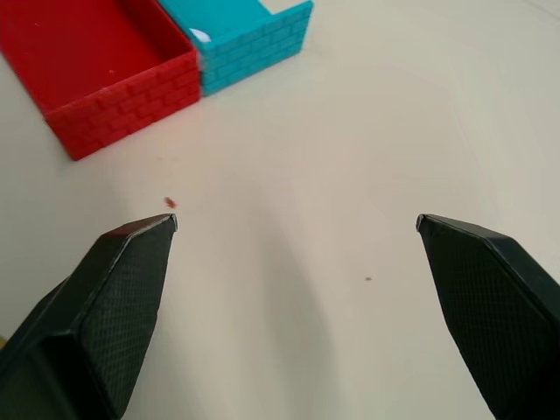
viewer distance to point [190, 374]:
13.9 cm
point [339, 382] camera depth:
14.5 cm
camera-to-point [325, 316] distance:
15.7 cm
